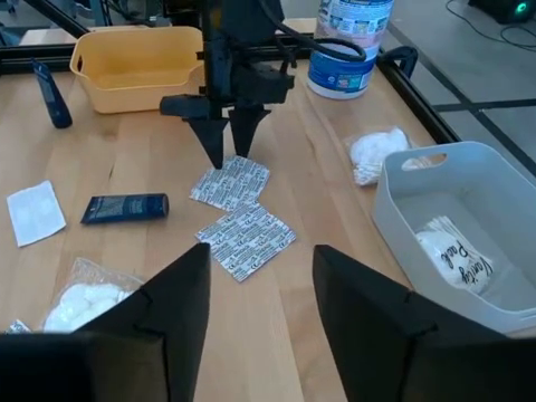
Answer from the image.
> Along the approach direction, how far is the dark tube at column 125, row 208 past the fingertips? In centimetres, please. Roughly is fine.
roughly 30 centimetres
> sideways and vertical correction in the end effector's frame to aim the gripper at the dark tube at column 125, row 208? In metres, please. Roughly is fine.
0.14 metres to the left, 0.10 metres down
